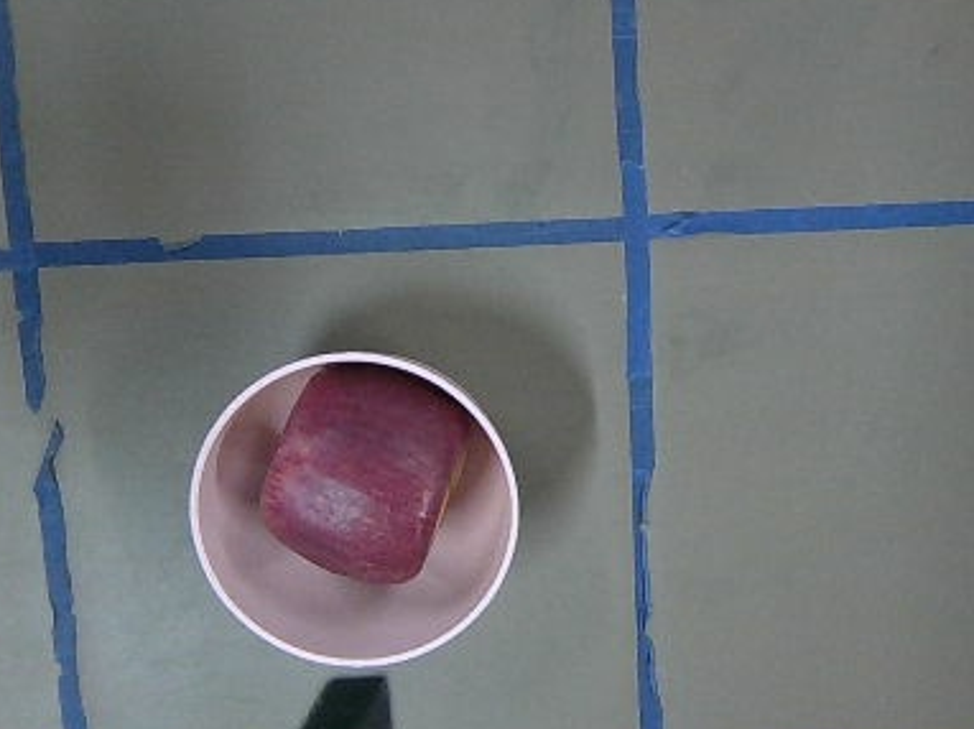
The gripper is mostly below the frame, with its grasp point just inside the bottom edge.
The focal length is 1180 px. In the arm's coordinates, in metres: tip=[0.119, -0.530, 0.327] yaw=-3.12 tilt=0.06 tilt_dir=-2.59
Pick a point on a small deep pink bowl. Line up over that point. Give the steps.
Small deep pink bowl: pixel (327, 618)
Going straight down, the gripper lands at: (655, 354)
Offset right in the picture ≈ -0.129 m
Offset up in the picture ≈ -0.094 m
Picture right, in the arm's axes = (cos(yaw), sin(yaw)) = (cos(-3.12), sin(-3.12)) = (-1.000, -0.022)
Picture up, in the arm's axes = (-sin(yaw), cos(yaw)) = (0.022, -1.000)
Move = offset right * picture right + offset up * picture up = -0.129 * (-1.000, -0.022) + (-0.094) * (0.022, -1.000) = (0.127, 0.097) m
Target = tip + move = (0.119, -0.530) + (0.127, 0.097) = (0.246, -0.433) m
Distance to move = sqrt(0.127^2 + 0.097^2) = 0.160 m
Lined up to begin with (within 0.02 m)? 0.160 >= 0.02, so no
